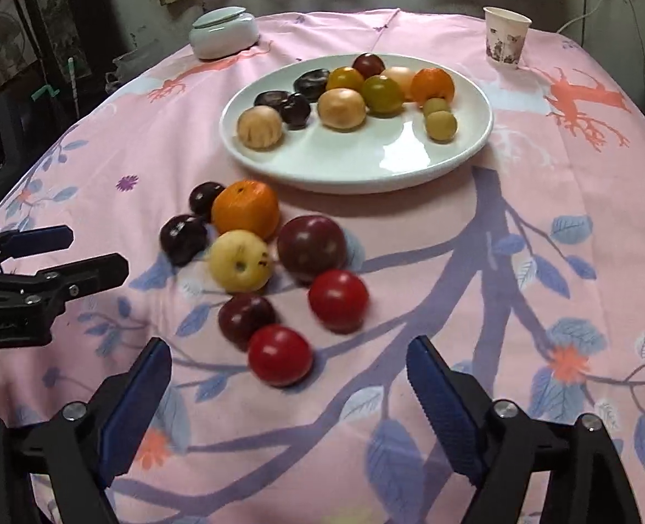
[request] Which object lies further away from the lens, the dark plum at <296, 110> or the point at <150, 471>? Use a full sentence.
[reply] Measured from the camera, the farther of the dark plum at <296, 110> and the point at <150, 471> is the dark plum at <296, 110>.
[request] Depth to the point at <110, 242>, please. Use a full sentence.
[reply] Seen from the camera, the point at <110, 242> lies at a depth of 0.254 m.
[request] Kindly provide the distance between the dark plum at <296, 110> and the yellow apple at <239, 259>. Use a full sentence.
[reply] The vector from the dark plum at <296, 110> to the yellow apple at <239, 259> has a length of 0.179 m.
[request] whats closer to the camera the lidded ceramic jar at <224, 33> or the paper cup at <505, 37>
Use a full sentence.
[reply] Of the lidded ceramic jar at <224, 33> and the paper cup at <505, 37>, the shallower in depth is the paper cup.
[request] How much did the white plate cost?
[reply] The photo doesn't show the plate's price, so I can't tell.
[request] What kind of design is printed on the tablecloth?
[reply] It has branches with blue leaves and some orange-red shapes on a pink background.
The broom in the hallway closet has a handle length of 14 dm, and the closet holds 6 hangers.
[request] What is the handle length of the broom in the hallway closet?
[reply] The broom's handle is 14 dm long.
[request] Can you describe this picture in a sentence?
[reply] Black gripper fingers reach over a pink patterned tablecloth holding a group of small round fruits, a white plate with more of them, a lidded pot and a paper cup.
